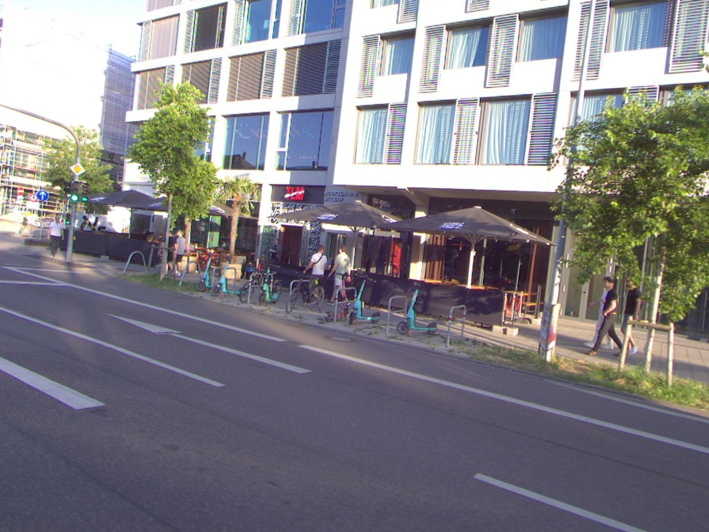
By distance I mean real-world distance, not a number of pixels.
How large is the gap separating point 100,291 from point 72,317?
5.00 meters

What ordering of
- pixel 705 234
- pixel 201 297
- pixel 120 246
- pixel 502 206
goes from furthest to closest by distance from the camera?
pixel 120 246
pixel 502 206
pixel 201 297
pixel 705 234

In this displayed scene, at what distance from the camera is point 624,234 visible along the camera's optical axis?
28.2ft

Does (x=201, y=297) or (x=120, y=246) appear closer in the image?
(x=201, y=297)

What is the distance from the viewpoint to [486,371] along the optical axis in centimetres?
868

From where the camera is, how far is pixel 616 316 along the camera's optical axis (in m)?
10.9

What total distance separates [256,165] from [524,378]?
21.4 meters

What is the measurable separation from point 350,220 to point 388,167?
12.2 ft

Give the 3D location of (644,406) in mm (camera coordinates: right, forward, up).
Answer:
(4576, 7410, -2120)

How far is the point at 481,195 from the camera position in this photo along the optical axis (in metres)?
18.5

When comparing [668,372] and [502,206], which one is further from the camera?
[502,206]

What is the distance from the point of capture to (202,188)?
17.9m

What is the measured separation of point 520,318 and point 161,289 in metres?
11.6

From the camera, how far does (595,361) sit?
34.0ft

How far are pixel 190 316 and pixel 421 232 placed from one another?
10.3 m

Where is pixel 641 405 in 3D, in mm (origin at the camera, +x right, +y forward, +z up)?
(4535, 7447, -2116)

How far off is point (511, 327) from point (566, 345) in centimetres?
232

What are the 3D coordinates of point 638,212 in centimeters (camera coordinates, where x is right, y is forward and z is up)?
(509, 844, 92)

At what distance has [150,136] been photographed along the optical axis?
1580cm

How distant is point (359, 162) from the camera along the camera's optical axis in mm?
21237

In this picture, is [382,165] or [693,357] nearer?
[693,357]

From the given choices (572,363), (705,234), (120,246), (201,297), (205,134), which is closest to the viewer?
(705,234)

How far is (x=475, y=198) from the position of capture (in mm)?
19518
